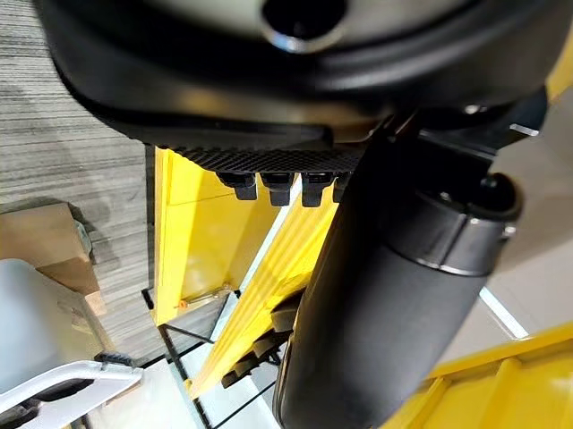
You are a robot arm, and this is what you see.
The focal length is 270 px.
**Which is the more distant of the surface at (x=460, y=106) and the surface at (x=29, y=237)?**
surface at (x=29, y=237)

**Which is the more distant of the surface at (x=314, y=166) and the surface at (x=481, y=110)?**
surface at (x=314, y=166)

**Which is the more distant of the surface at (x=51, y=180) and the surface at (x=241, y=148)?**
surface at (x=51, y=180)

**In this picture, how far from the camera is the surface at (x=403, y=74) in inches?**
1.6

**Straight-line distance, the surface at (x=29, y=237) to the surface at (x=51, y=180) in inches?**
5.7

